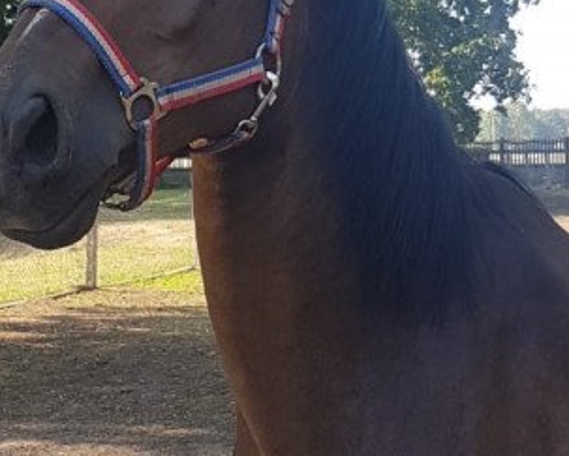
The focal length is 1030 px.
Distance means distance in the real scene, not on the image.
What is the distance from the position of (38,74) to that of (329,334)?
0.71 meters

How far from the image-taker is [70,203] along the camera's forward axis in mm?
1463

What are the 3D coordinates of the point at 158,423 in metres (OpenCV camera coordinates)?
(-0.86, 1.32, 7.08)

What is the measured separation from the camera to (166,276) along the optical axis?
15565 mm

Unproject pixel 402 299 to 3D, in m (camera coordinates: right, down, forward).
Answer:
(0.21, 0.12, 1.87)

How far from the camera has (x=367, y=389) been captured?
183cm

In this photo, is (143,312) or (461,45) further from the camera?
(461,45)

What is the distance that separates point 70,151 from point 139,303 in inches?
453

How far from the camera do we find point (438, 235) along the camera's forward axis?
1.90m

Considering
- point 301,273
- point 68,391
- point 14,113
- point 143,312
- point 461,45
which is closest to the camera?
point 14,113

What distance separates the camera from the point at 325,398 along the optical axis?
1831mm

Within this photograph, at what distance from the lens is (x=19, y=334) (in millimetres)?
10336

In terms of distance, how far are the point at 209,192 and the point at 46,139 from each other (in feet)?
1.42

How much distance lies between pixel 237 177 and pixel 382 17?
16.3 inches

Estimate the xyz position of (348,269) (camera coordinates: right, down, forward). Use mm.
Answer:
(111, 72, 1857)

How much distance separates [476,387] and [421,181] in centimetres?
37

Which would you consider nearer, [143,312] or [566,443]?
[566,443]

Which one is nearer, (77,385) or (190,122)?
(190,122)

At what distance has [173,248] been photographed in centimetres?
1932

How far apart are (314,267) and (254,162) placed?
213 millimetres

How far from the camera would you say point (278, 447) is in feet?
6.11

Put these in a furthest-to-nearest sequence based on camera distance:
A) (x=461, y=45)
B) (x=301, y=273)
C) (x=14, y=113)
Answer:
(x=461, y=45)
(x=301, y=273)
(x=14, y=113)

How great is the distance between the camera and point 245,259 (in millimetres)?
1825
